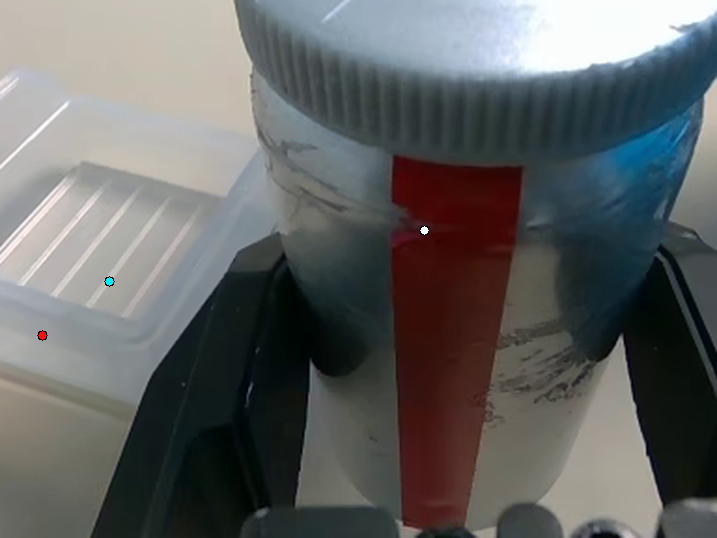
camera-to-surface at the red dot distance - 19 cm.
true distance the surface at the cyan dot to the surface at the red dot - 6 cm.
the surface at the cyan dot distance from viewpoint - 25 cm.
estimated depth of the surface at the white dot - 8 cm.
